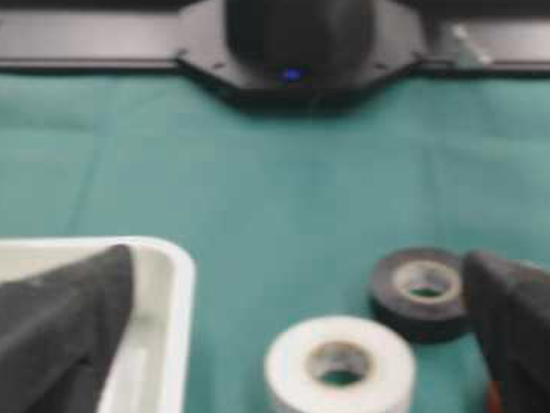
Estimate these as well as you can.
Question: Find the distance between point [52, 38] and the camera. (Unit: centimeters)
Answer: 86.1 centimeters or so.

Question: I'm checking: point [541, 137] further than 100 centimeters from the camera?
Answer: no

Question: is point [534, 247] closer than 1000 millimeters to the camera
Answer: yes

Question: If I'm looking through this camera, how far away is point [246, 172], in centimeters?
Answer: Looks like 68.6 centimeters.

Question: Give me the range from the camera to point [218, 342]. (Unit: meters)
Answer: Looks like 0.545 meters.

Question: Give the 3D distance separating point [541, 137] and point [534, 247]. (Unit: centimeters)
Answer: I get 14.1 centimeters.

